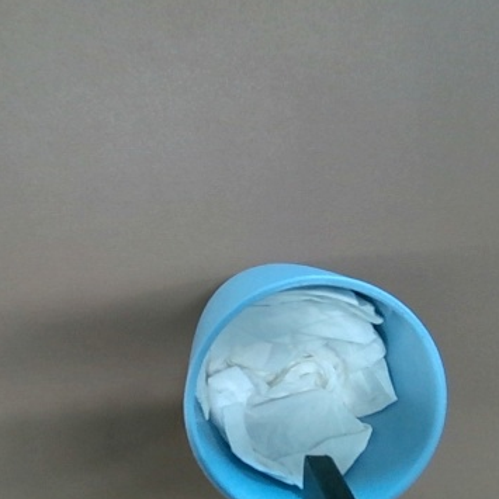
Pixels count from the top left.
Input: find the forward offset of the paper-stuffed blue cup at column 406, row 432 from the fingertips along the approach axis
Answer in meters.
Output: About 0.012 m.
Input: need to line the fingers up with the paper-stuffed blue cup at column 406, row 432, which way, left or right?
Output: It's right for the paper-stuffed blue cup at column 406, row 432.
